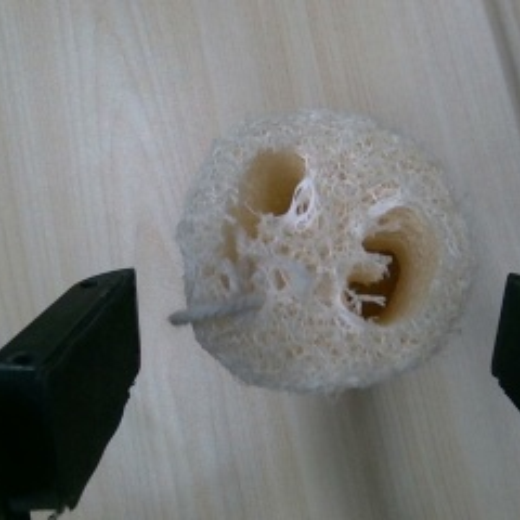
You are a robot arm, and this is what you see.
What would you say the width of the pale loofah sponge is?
5.7 centimeters

